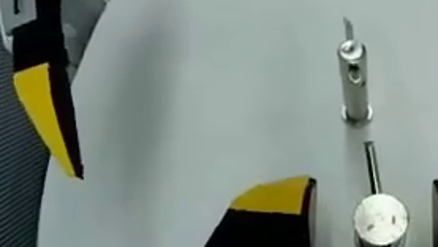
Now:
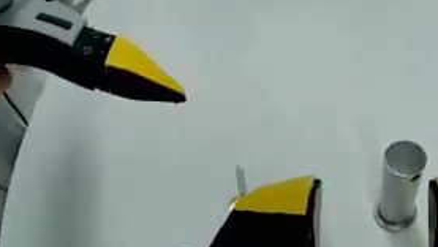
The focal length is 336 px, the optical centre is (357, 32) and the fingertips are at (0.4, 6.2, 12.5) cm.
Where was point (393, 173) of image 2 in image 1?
out of view
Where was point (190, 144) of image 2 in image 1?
[282, 13]
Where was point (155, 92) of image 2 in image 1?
out of view
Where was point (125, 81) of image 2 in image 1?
out of view
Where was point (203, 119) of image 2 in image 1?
out of view
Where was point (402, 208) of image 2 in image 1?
out of view
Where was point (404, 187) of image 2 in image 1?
out of view
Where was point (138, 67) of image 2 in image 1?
out of view
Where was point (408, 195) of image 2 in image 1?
out of view
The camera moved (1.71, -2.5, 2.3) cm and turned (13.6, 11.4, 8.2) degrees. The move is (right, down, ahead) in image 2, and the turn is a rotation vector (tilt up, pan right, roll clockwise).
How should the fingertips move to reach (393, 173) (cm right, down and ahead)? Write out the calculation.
Match in image 1: out of view, so can't triangulate
Depth: about 13.7 cm
Right of the camera: about 1.5 cm
Down from the camera: about 6.2 cm
Offset = (right, down, depth) - fingertips = (1.5, 6.2, 13.7) - (0.4, 6.2, 12.5) = (1.1, 0.0, 1.2) cm
Between the fingers? maybe
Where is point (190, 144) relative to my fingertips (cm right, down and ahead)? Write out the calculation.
Match in image 1: (282, 13)
Lens distortion: too large to triangulate
Depth: about 21.4 cm
Right of the camera: about -12.3 cm
Down from the camera: about 8.2 cm
Offset = (right, down, depth) - fingertips = (-12.3, 8.2, 21.4) - (0.4, 6.2, 12.5) = (-12.7, 2.0, 8.9) cm
Between the fingers? no
